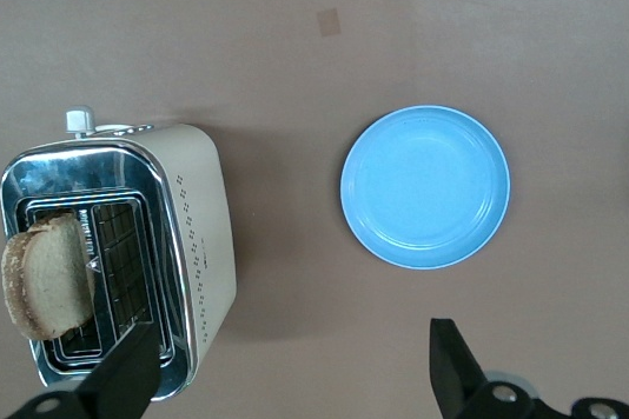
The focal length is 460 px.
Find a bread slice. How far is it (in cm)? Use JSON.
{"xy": [48, 286], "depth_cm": 37.6}
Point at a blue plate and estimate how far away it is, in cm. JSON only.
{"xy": [425, 181], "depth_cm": 55.1}
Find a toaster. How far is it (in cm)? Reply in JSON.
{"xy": [143, 187], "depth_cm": 38.4}
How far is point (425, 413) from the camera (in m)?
0.610
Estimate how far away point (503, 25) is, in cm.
52.8
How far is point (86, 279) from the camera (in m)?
0.408
